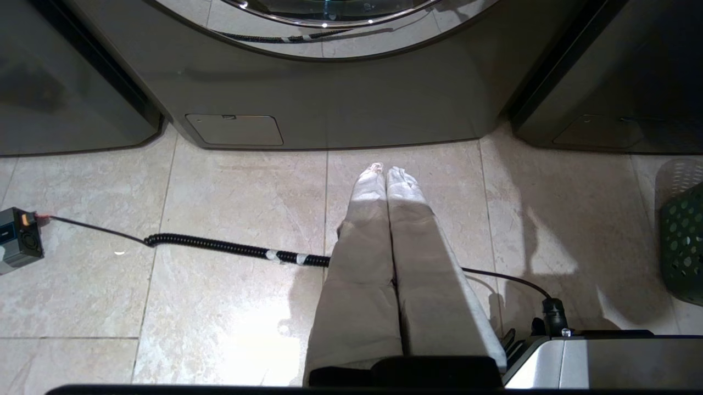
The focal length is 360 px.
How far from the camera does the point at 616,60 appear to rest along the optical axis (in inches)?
20.42

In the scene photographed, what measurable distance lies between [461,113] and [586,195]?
0.332 m

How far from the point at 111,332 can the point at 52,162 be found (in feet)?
1.274

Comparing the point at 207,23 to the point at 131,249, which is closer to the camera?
the point at 207,23

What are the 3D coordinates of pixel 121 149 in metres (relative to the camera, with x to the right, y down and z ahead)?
(-0.490, -0.108, 0.764)

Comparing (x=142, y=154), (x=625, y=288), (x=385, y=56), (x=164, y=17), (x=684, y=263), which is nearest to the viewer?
(x=164, y=17)

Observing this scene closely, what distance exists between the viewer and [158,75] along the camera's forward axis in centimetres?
53.0

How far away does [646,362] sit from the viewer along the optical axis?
41.6cm

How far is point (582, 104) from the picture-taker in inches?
24.20

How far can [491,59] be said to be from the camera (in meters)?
0.525

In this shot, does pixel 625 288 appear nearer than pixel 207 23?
No

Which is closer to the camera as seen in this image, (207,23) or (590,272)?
(207,23)

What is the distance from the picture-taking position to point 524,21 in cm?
46.1

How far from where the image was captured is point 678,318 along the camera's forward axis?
65.8 cm

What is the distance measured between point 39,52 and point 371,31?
0.466 m

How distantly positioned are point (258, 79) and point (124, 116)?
0.314m

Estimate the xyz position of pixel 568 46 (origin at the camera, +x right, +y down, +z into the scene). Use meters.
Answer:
(0.335, -0.237, 0.554)

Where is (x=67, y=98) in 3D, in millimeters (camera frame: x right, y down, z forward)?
(-472, -169, 594)

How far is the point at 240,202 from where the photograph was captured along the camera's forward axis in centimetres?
73.3

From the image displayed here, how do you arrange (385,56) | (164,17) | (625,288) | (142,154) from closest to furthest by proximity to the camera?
(164,17)
(385,56)
(625,288)
(142,154)

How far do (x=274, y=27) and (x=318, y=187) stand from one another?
36.2cm

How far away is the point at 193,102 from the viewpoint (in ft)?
1.942

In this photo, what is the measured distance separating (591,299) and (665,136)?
13.64 inches
